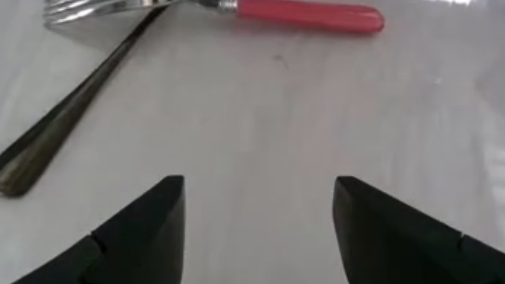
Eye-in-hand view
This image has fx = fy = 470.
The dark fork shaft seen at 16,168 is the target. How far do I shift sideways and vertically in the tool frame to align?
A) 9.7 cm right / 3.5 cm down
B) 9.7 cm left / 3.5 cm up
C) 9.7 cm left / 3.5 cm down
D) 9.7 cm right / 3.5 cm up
C

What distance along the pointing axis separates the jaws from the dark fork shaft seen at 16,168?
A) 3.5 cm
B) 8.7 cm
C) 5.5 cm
B

